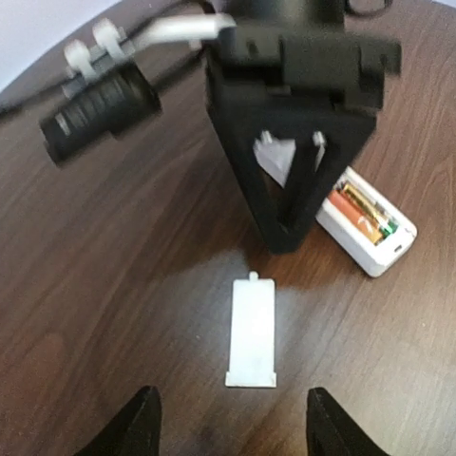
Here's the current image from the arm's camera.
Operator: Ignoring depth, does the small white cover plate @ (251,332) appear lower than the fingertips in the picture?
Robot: no
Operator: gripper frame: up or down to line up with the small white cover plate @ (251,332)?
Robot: down
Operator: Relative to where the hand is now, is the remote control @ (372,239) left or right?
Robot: right
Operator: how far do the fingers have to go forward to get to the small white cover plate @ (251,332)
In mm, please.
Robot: 72 mm
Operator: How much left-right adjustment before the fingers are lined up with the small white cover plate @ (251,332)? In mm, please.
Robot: right 10 mm
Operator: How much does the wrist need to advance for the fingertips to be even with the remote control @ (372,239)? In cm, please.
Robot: 8.8 cm
